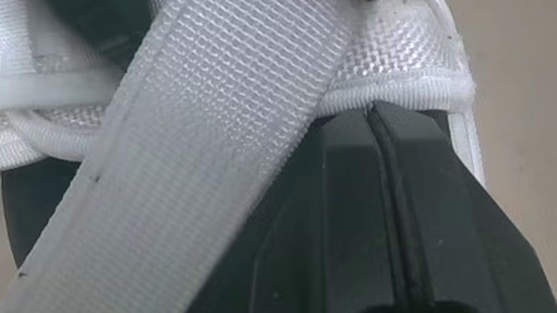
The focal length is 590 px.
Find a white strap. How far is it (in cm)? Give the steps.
Pixel: (226, 80)
Edge pixels: (96, 142), (239, 227)
Size in the image = sqrt((239 - 96)^2 + (227 - 142)^2) = 166 px
Physical size ≈ 2.2 cm
Distance = focal length * physical size / size in the image = 590 * 2.2 / 166 = 7.8 cm
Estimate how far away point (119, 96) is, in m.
0.08
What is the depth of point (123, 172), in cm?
7.5
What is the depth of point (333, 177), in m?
0.07
